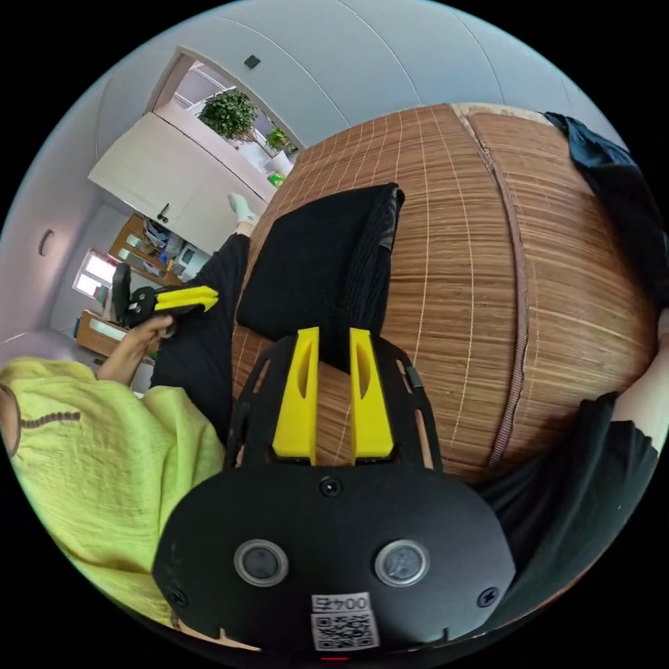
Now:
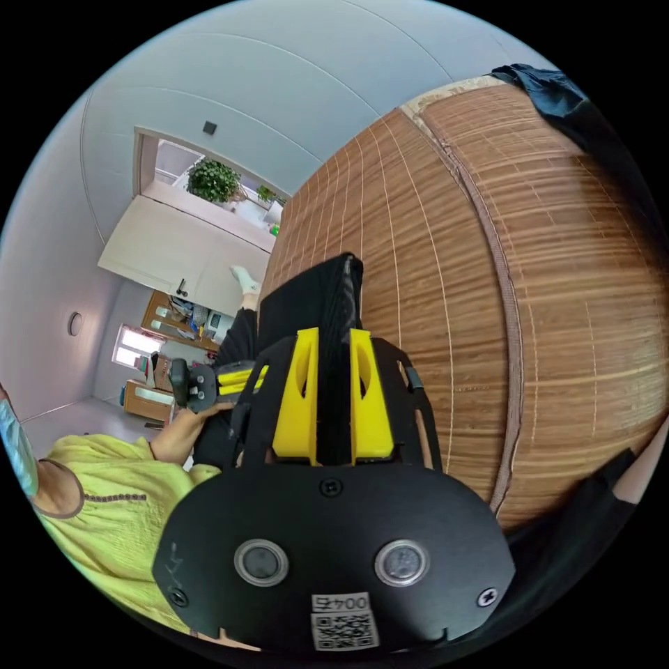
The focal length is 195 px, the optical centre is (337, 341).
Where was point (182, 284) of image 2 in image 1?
[165, 209]
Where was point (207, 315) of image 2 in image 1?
[180, 249]
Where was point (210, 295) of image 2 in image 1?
[190, 226]
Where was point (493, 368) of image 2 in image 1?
[505, 294]
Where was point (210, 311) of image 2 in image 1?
[185, 245]
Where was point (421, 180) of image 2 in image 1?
[459, 162]
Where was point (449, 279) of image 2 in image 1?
[472, 230]
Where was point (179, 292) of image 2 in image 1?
[160, 217]
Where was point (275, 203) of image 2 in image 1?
[281, 153]
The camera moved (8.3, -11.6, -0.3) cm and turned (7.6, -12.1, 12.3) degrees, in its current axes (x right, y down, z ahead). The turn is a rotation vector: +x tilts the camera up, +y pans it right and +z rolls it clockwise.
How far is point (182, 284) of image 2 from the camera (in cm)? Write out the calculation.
Match in image 1: (165, 209)
Lens distortion: too large to triangulate
Depth by eye ≈ 161.8 cm
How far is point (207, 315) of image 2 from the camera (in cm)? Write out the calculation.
Match in image 1: (180, 249)
Lens distortion: too large to triangulate
Depth by eye ≈ 222.2 cm
